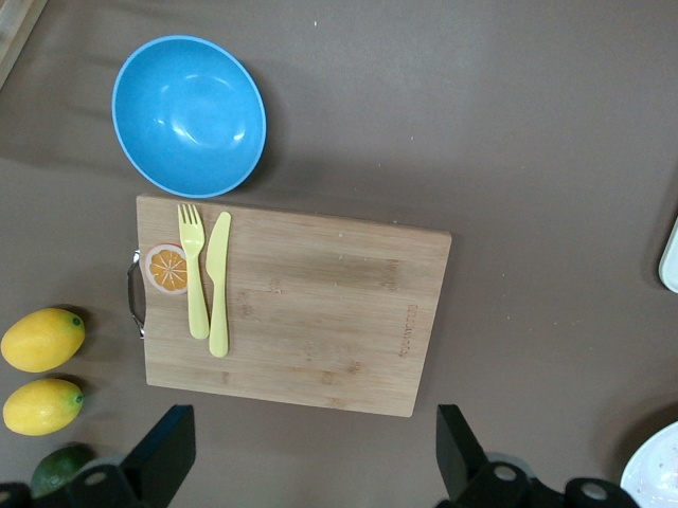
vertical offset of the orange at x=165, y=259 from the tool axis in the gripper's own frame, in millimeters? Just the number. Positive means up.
36
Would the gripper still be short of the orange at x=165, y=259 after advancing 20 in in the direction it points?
No.
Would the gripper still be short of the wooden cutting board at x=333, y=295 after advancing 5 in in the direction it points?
Yes.
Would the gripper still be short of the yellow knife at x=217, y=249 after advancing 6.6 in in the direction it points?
Yes.
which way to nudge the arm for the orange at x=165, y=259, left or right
left
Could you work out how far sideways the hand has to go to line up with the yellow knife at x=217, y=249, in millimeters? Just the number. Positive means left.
123
